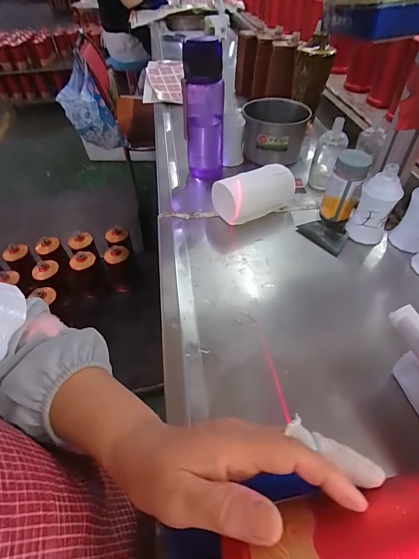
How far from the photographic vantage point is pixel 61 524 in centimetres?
19.7

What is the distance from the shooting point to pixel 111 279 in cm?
123.6

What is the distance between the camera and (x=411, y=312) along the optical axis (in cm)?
26.9

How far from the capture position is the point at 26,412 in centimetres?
26.0

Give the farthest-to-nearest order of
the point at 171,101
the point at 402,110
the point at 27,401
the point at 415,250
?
1. the point at 171,101
2. the point at 415,250
3. the point at 402,110
4. the point at 27,401

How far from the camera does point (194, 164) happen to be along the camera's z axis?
673 millimetres

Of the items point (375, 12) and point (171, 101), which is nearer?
point (375, 12)

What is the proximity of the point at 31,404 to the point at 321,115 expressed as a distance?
0.89m

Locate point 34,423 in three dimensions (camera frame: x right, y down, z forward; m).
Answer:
(-0.146, 0.119, 0.263)

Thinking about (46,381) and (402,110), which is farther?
(402,110)

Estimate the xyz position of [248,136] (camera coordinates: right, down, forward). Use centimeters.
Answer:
(8.1, -29.8, 65.9)

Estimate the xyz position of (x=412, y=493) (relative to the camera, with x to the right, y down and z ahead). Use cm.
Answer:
(11.7, 12.3, 18.2)

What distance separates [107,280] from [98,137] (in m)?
0.55

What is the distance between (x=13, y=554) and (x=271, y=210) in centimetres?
51.8

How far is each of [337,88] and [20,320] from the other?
3.713 ft

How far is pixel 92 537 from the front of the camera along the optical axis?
0.23 m

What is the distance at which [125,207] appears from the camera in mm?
1534

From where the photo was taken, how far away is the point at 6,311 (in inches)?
10.95

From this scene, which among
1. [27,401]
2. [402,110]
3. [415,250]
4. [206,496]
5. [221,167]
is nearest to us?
[206,496]

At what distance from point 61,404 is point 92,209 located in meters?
1.60

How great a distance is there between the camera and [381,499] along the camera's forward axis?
0.602 feet

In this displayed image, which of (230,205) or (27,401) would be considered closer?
(27,401)
